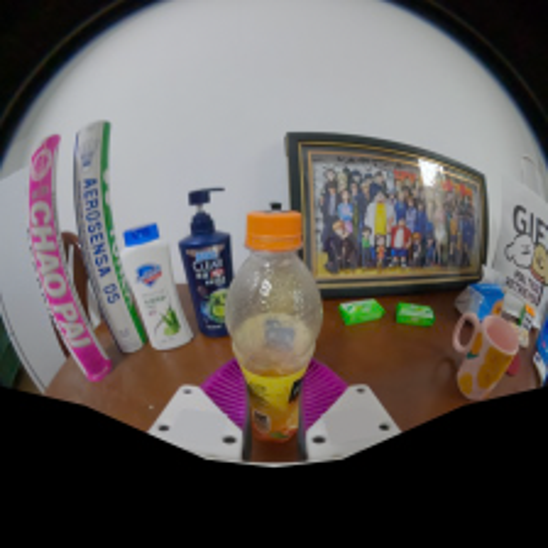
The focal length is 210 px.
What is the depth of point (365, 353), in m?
0.299
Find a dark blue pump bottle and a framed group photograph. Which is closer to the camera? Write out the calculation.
Dark blue pump bottle: pixel (206, 265), depth ≈ 29.6 cm
Framed group photograph: pixel (385, 211), depth ≈ 40.7 cm
Compare the depths: 29.6 < 40.7
Closer to the camera: dark blue pump bottle
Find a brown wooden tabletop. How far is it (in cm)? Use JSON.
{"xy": [404, 355], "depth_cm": 27.4}
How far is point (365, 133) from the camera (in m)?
0.407
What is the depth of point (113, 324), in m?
0.271
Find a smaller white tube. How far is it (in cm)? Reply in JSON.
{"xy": [157, 287], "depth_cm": 28.1}
